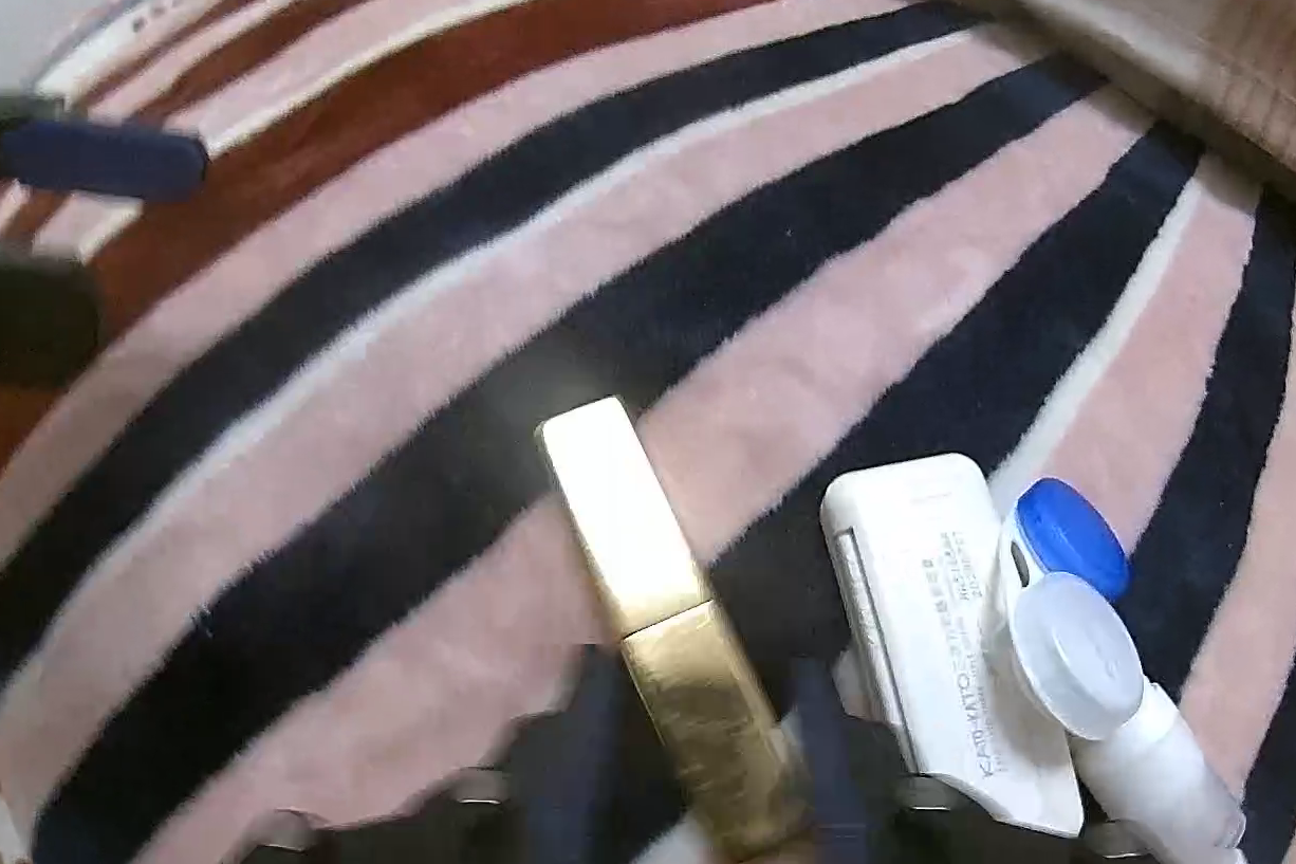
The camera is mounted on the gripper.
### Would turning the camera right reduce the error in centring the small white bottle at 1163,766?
Yes.

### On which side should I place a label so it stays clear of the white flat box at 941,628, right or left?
Left.

